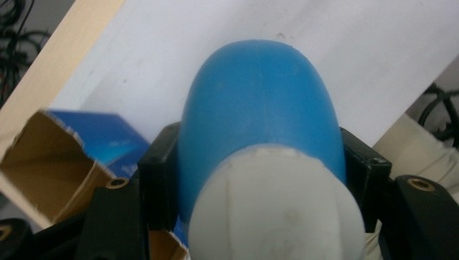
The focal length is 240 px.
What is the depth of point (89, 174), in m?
0.278
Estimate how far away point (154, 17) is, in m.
0.423
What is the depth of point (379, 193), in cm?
7.6
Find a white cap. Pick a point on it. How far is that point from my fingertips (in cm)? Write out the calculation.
Where the fingertips would meet: pixel (249, 145), depth ≈ 11.4 cm
White cap: pixel (276, 211), depth ≈ 5.2 cm
Forward = object depth - fingertip depth = 5.2 - 11.4 = -6.2 cm
Right of the fingertips ≈ 0.1 cm
Down from the fingertips ≈ 1.1 cm
Straight-line distance = √(forward² + right² + down²) = √((-6.2)² + 0.1² + 1.1²) = 6.3 cm
